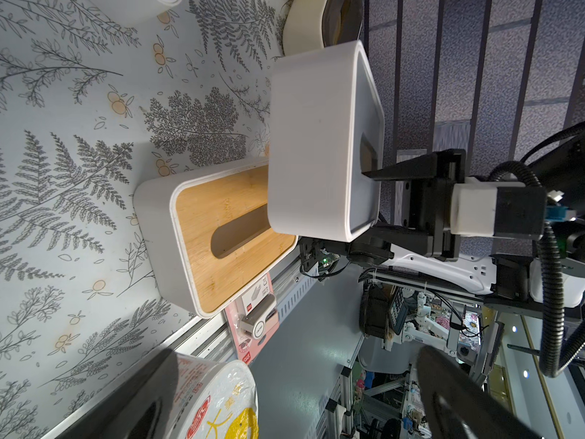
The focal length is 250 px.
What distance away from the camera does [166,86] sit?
9.30 inches

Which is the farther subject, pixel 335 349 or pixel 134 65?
pixel 335 349

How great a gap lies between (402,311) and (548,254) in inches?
32.71

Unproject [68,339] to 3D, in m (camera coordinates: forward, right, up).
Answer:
(0.193, -0.174, -0.087)

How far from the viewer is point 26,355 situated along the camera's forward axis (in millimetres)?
174

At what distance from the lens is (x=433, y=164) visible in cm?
22.8

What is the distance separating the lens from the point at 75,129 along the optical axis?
0.602 feet

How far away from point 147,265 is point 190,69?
19.1 cm

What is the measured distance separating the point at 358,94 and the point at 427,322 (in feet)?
4.341

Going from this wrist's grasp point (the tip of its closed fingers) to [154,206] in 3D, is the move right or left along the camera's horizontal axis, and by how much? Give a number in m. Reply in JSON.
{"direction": "left", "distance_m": 0.113}

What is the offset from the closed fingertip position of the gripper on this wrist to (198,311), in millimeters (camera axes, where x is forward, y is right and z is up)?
(126, -85, -27)

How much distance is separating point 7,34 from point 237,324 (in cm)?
32.5

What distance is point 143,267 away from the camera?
0.235 m

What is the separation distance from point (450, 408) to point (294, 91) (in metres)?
0.172

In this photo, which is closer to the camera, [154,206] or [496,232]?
[496,232]

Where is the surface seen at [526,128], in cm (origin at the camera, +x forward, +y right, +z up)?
(56.2, 53.8, 19.5)

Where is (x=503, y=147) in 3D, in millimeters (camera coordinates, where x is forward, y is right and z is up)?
(593, 511, 164)

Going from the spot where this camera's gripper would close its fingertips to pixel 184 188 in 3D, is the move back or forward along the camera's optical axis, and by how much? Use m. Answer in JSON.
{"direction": "forward", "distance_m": 0.103}

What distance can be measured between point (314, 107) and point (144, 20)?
0.543 ft

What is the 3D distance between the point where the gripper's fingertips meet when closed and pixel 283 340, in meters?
0.404

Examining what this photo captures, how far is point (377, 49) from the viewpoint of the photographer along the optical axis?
0.669 meters

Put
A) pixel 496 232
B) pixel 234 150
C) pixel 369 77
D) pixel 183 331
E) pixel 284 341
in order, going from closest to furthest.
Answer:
pixel 496 232 → pixel 369 77 → pixel 183 331 → pixel 234 150 → pixel 284 341

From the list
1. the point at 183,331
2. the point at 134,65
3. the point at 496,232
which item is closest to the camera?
the point at 496,232

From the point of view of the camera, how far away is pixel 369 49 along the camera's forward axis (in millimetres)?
679

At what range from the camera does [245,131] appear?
1.086 feet

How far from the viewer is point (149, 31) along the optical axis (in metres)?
0.219

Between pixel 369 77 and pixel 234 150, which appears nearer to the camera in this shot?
pixel 369 77
